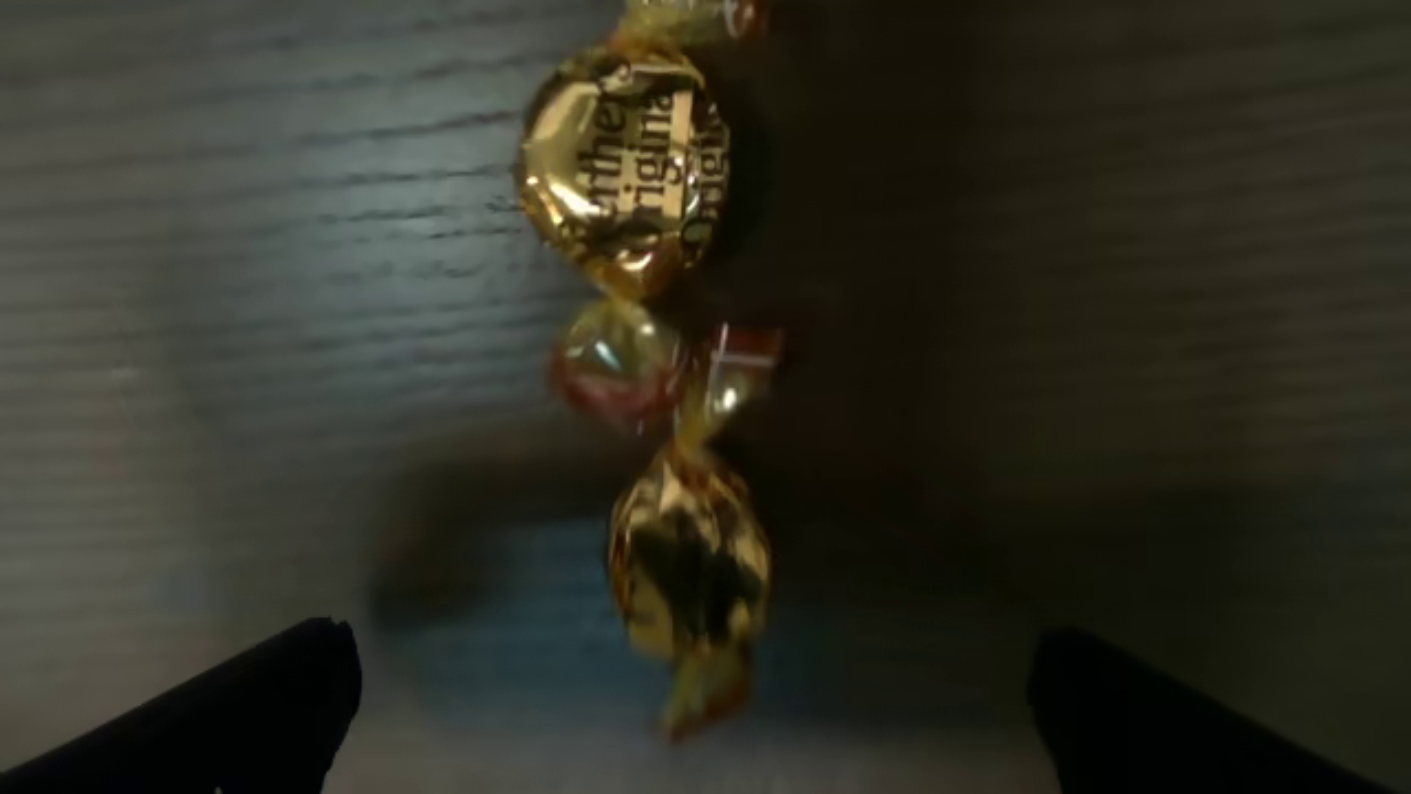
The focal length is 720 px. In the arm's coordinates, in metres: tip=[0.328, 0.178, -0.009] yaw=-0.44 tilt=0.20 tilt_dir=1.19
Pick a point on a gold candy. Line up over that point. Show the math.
Gold candy: at (625, 151)
Spot straight below the gripper: (703, 625)
Gap right in the image ~ -0.009 m
Gap up in the image ~ 0.061 m
Image right, in the arm's axes = (cos(yaw), sin(yaw)) = (cos(-0.44), sin(-0.44)) = (0.905, -0.426)
Image up, in the arm's axes = (-sin(yaw), cos(yaw)) = (0.426, 0.905)
Move = gap right * image right + gap up * image up = -0.009 * (0.905, -0.426) + 0.061 * (0.426, 0.905) = (0.018, 0.059) m
New position = tip + move = (0.328, 0.178) + (0.018, 0.059) = (0.346, 0.237) m
Distance to move = sqrt(0.018**2 + 0.059**2) = 0.062 m
Already lined up (within 0.02 m)? 0.062 >= 0.02, so no
